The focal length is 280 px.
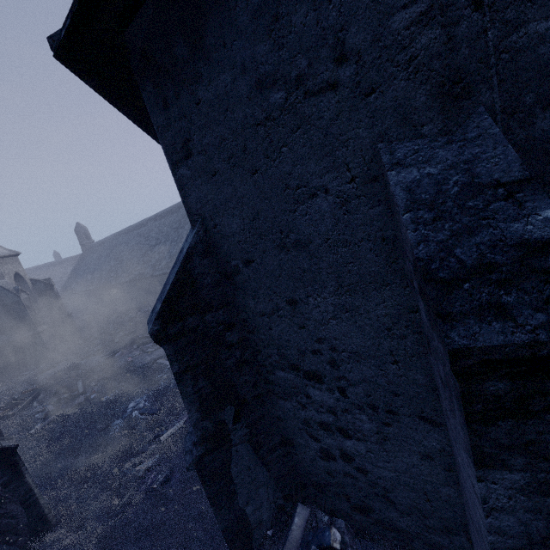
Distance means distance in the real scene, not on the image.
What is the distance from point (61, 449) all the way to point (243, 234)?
9.16m

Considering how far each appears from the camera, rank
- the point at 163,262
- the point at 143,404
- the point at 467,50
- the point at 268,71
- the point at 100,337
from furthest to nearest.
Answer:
the point at 163,262
the point at 100,337
the point at 143,404
the point at 268,71
the point at 467,50

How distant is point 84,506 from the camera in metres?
5.87

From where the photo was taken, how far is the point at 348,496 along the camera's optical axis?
12.6ft

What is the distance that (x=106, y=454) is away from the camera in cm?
701

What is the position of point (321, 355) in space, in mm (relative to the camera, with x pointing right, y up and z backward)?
(545, -934, -3197)

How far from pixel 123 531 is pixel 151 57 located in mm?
7990

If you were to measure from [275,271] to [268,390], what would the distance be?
192 cm

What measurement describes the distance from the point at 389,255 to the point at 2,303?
78.2ft

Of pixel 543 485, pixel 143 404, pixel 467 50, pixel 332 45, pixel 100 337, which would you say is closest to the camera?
pixel 543 485

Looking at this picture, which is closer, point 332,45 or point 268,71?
point 332,45

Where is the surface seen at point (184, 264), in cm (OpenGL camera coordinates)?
(-112, 13, -338)

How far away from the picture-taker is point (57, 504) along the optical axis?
6070 mm

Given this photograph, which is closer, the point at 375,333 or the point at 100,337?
the point at 375,333

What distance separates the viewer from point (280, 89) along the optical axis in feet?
7.84

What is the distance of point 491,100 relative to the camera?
1890 mm

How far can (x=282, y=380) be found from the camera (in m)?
3.75

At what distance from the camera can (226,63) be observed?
2.58 metres

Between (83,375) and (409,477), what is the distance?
15230 mm

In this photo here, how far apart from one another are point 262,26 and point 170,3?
1155mm

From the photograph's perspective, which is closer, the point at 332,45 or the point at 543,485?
the point at 543,485

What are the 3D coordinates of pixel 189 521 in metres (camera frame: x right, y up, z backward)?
(-1.49, -4.30, -4.80)

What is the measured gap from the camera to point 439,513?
3.05 meters
